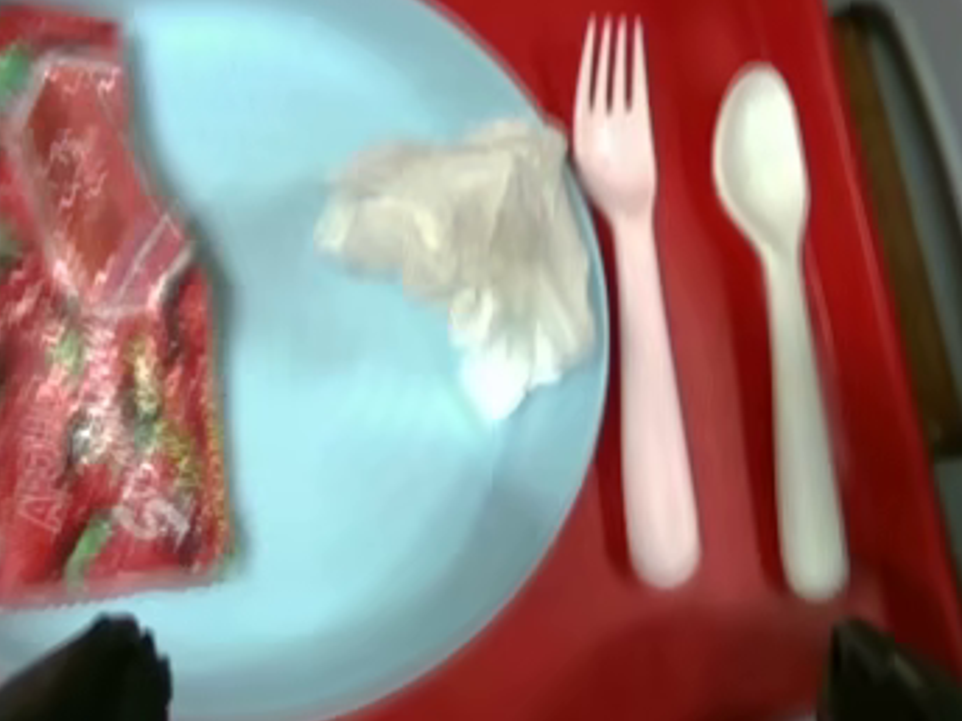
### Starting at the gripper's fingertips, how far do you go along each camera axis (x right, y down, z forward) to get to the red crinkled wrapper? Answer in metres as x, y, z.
[-0.088, -0.010, 0.108]

